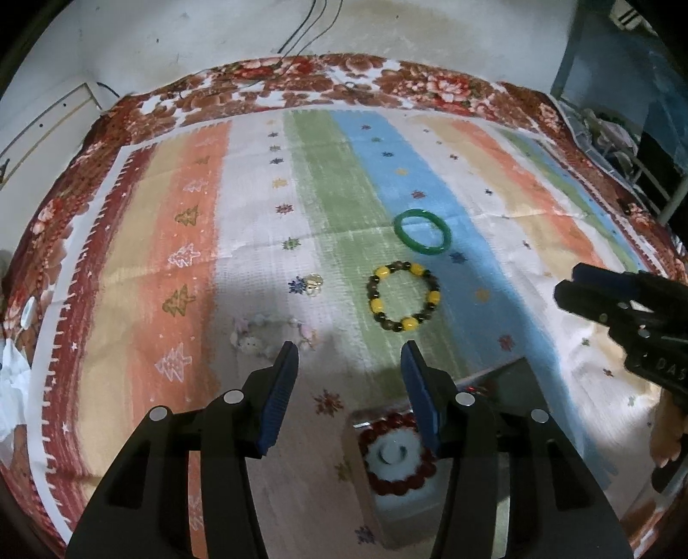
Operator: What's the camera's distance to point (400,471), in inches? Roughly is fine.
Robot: ~7 inches
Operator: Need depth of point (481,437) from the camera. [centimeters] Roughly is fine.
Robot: ~6 centimeters
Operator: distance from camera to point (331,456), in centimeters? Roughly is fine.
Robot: ~17 centimeters
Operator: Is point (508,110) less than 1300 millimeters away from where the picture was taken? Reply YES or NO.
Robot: YES
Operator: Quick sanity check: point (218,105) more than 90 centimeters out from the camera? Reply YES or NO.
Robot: NO
